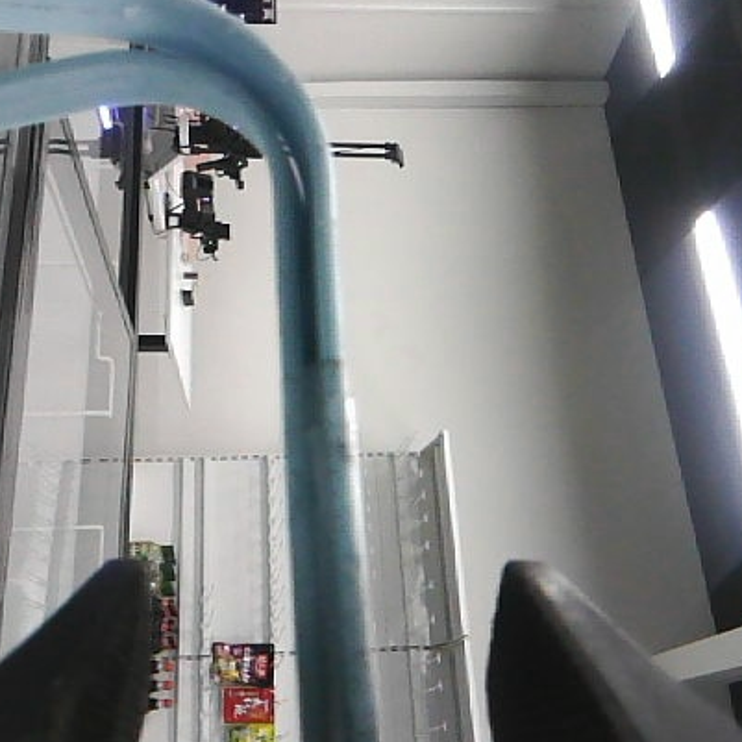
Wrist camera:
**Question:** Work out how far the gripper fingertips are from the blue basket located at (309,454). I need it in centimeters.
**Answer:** 2.4 cm.

